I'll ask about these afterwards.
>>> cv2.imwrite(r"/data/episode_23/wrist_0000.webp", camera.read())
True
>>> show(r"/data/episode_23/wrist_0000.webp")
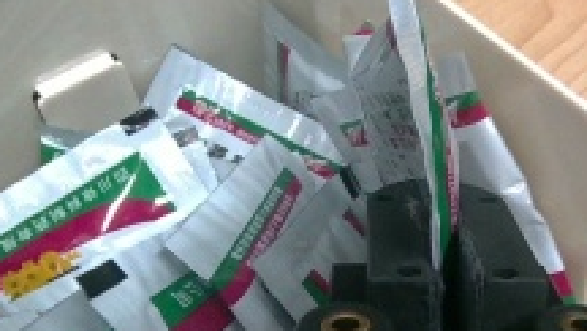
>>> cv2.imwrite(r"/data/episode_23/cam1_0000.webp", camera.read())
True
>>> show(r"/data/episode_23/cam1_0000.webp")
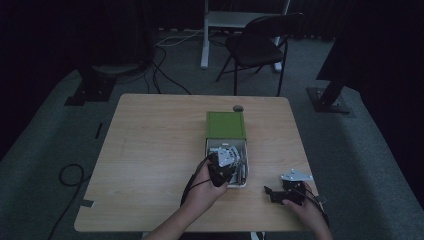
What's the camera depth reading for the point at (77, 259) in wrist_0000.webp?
0.171 meters
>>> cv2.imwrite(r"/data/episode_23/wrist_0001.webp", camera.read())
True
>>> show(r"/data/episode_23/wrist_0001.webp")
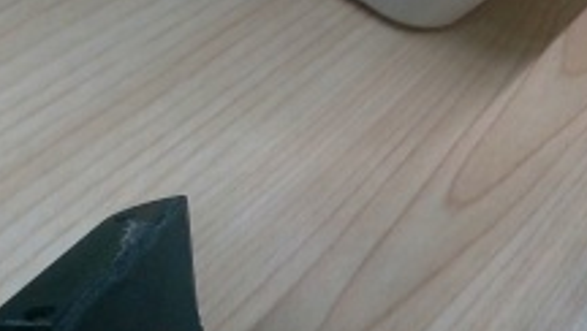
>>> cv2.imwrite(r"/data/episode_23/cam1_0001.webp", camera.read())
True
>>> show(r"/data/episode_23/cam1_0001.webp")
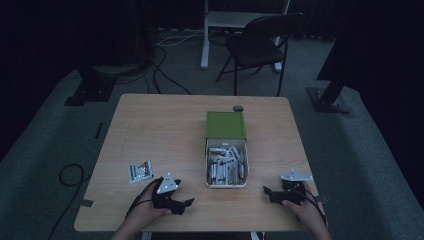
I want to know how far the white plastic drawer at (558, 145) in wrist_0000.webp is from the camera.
0.125 meters
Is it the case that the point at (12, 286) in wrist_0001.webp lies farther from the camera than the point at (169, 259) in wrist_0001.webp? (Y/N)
Y
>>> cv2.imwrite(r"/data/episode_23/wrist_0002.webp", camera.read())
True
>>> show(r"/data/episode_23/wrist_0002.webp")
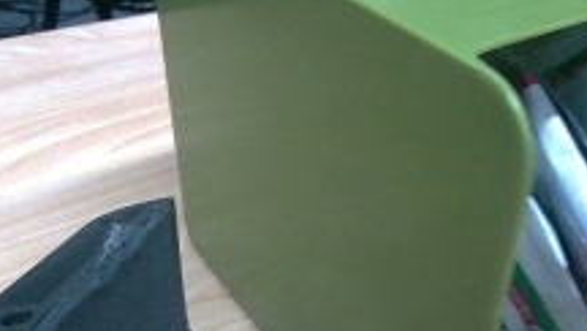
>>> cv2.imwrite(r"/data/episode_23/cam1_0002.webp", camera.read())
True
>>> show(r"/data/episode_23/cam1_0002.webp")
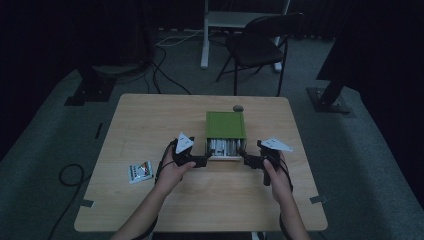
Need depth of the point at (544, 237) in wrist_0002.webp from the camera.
0.102 meters
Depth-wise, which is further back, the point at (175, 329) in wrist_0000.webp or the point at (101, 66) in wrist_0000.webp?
The point at (101, 66) in wrist_0000.webp
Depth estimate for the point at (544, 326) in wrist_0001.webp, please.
0.111 meters
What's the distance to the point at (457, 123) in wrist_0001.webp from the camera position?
0.145 meters
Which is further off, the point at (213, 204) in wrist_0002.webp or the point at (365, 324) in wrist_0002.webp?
The point at (213, 204) in wrist_0002.webp
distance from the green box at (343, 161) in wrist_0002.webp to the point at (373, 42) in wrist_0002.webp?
0.029 meters
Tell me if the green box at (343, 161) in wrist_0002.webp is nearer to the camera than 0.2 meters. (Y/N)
Y
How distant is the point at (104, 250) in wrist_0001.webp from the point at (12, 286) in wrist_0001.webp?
0.052 meters
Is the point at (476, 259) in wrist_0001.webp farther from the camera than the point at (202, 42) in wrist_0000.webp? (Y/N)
N
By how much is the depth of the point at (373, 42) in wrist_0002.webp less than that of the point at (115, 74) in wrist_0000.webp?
0.073 meters
